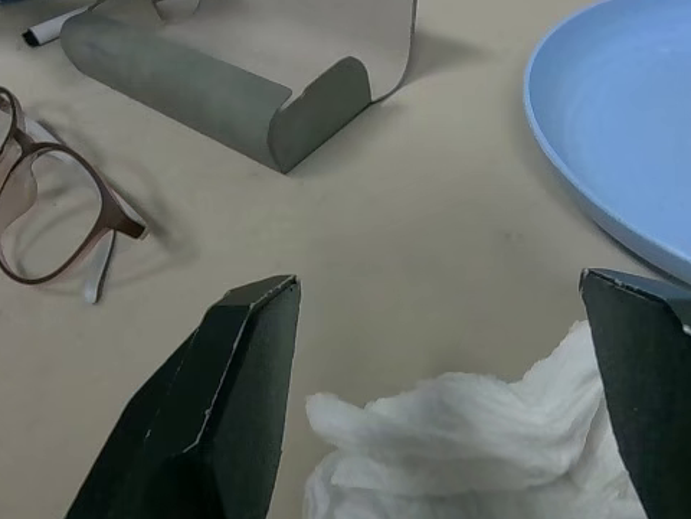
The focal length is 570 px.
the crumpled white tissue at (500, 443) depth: 13.0 centimeters.
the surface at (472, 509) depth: 12.4 centimeters.
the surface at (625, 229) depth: 16.1 centimeters.
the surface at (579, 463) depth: 12.5 centimeters.
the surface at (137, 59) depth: 25.7 centimeters.
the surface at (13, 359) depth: 17.8 centimeters.
